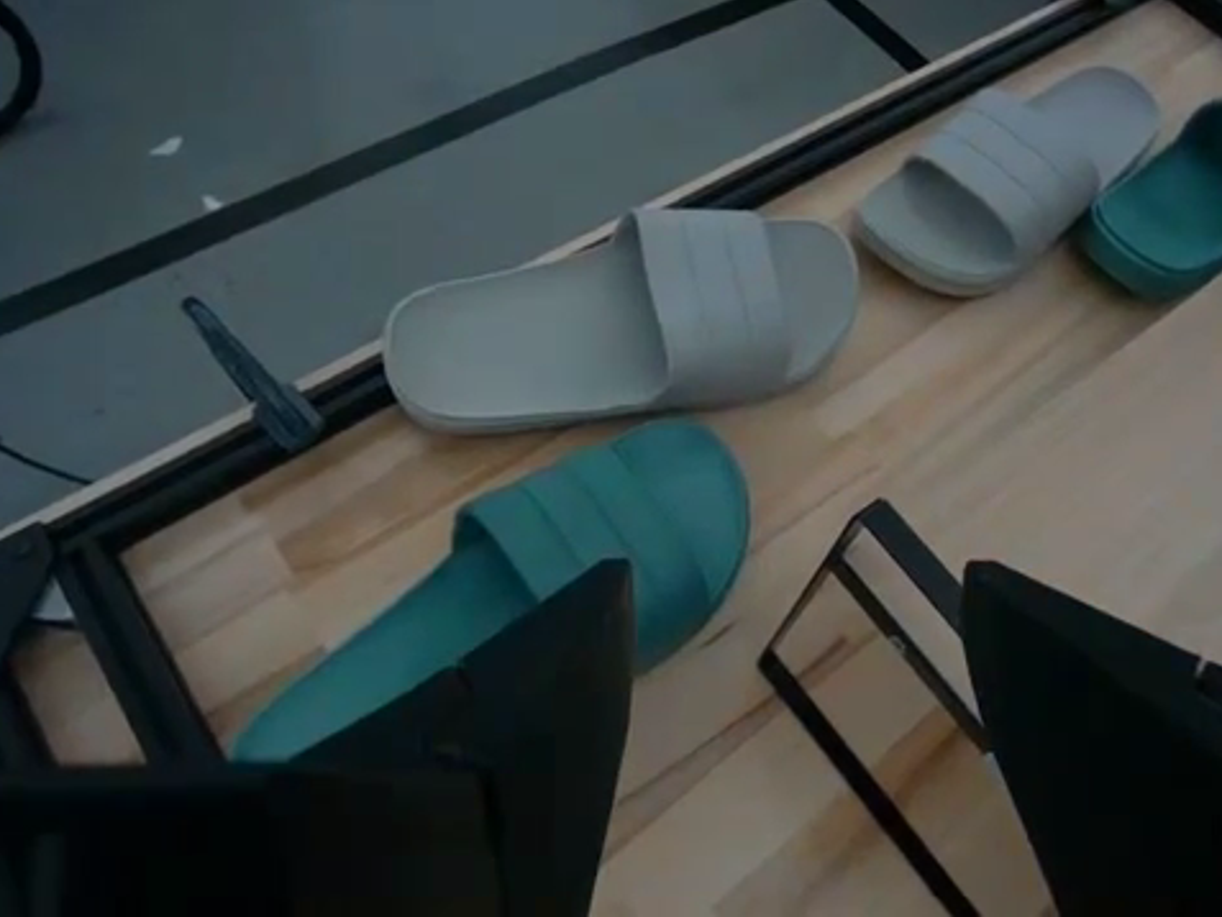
distance camera the teal slide at (644,498)
Measure in m. Leave out the unit. Answer: 0.386
How far does the grey slide at (687,316) extend at its longest, in m? Leave out the unit. Answer: 0.256
For my lab report, what is the width of the grey slide at (687,316), in m? Leave out the unit. Answer: 0.093
